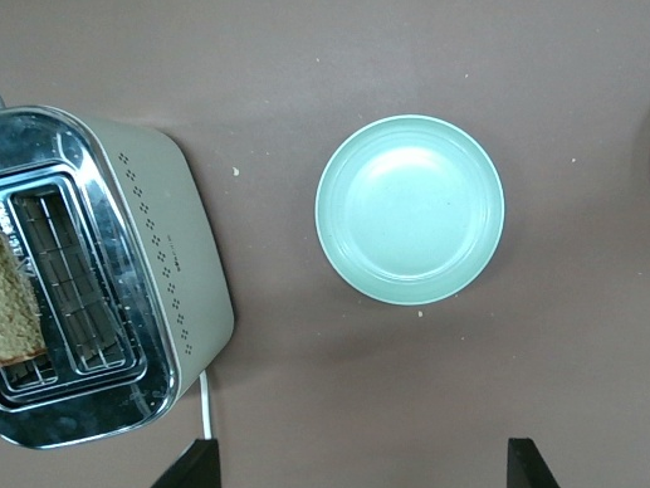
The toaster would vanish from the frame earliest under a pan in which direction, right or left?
right
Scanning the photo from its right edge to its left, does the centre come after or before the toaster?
before
